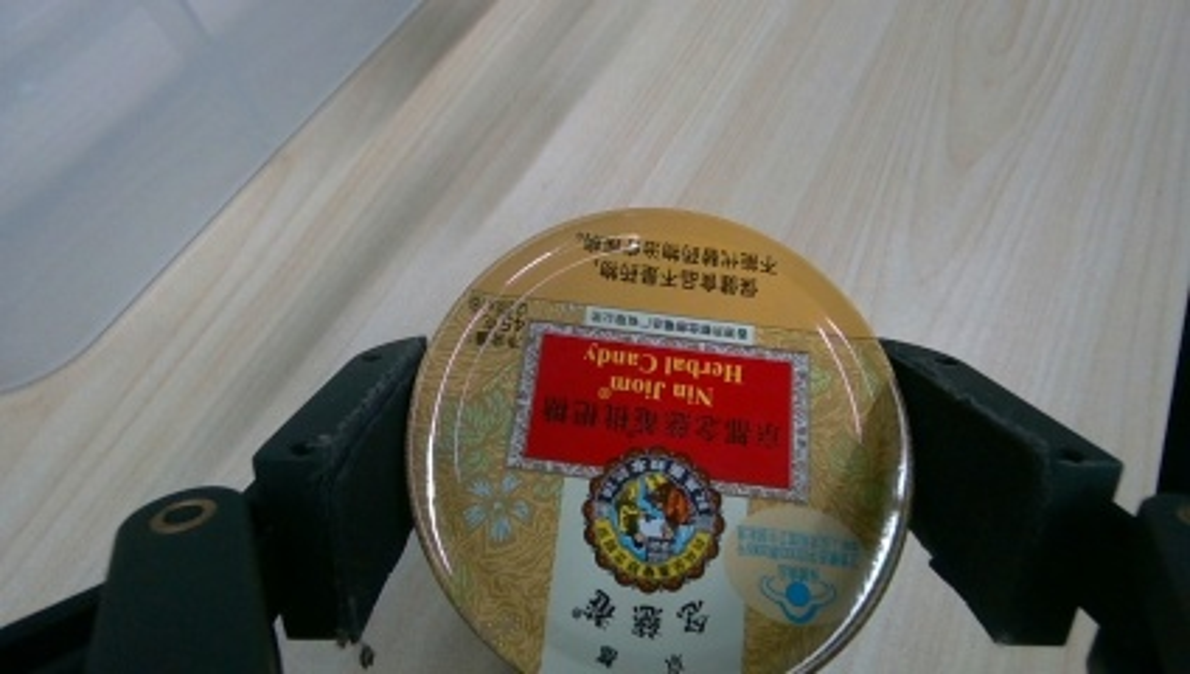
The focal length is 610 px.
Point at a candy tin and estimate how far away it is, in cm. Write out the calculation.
Pixel: (658, 447)
Edges: (411, 440), (905, 440)
Span in pixels = 905 - 411 = 494 px
Real span ≈ 6.3 cm
Depth = focal length · real span / span in pixels = 610 · 6.3 / 494 = 7.8 cm
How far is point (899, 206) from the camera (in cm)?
17.4
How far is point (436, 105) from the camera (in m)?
0.177
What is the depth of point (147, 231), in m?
0.156
